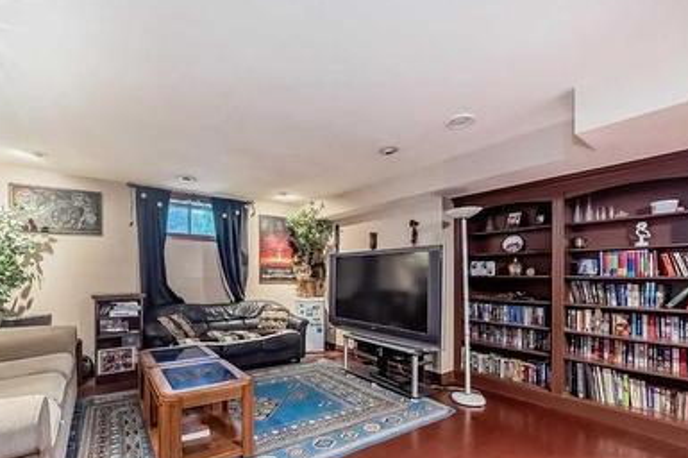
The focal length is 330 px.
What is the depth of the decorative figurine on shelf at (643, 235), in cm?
245.3
